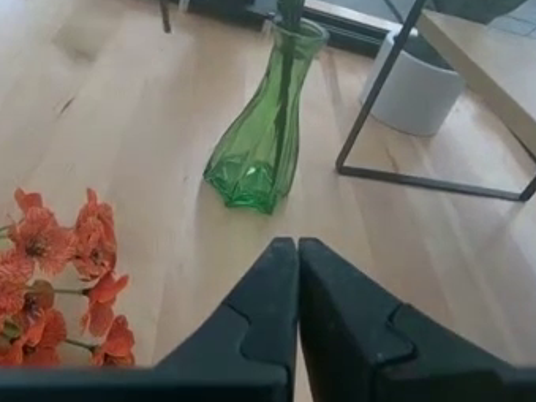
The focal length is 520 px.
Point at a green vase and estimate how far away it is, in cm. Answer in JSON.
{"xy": [255, 157], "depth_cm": 35.7}
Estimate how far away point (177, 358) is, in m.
0.061
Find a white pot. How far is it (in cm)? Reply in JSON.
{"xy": [422, 87], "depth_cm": 50.5}
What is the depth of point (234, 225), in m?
0.349
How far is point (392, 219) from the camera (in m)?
0.408
